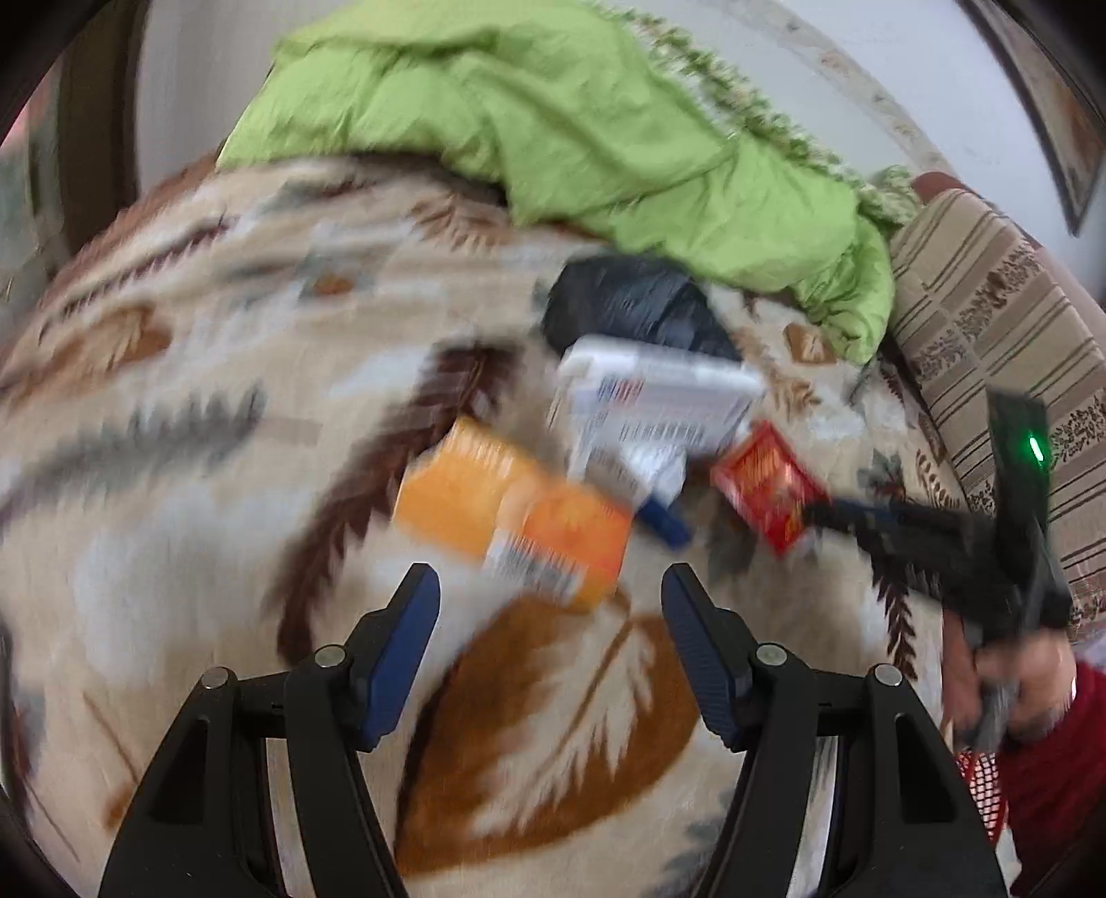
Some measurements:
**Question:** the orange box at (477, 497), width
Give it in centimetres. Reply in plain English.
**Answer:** 5.3 centimeters

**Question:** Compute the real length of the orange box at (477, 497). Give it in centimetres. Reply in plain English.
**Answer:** That's around 10.1 centimeters.

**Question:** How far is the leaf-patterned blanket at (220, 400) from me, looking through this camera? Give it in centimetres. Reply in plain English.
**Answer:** It's 18.2 centimeters away.

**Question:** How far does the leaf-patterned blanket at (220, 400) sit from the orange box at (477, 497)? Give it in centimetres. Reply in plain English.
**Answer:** Just about 16.0 centimeters.

